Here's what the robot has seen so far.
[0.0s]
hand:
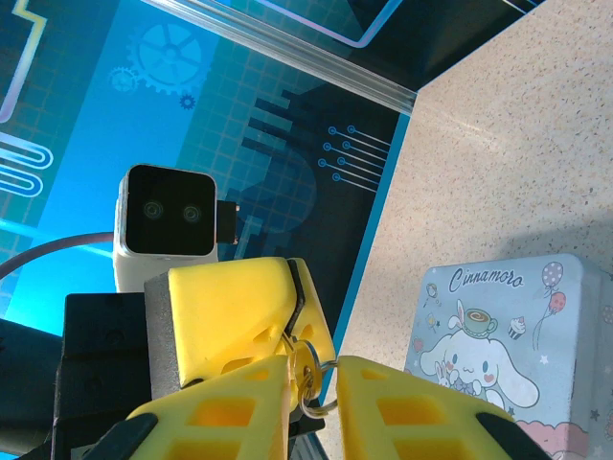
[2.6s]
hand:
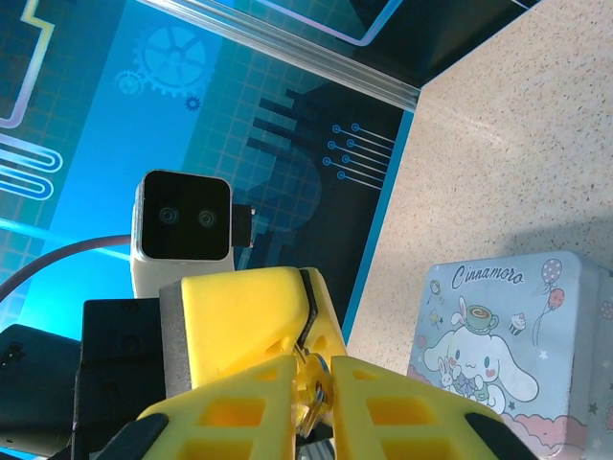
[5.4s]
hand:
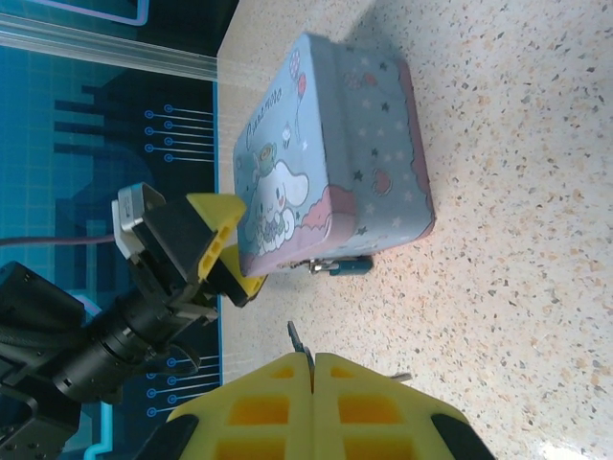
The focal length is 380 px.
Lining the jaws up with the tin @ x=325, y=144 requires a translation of 1 cm right and 3 cm up.
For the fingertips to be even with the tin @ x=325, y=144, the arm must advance 13 cm.
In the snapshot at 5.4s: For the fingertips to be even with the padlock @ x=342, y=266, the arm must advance 17 cm.
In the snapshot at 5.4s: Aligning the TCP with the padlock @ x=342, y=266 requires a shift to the right.
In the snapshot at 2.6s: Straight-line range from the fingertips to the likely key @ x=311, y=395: 1 cm.
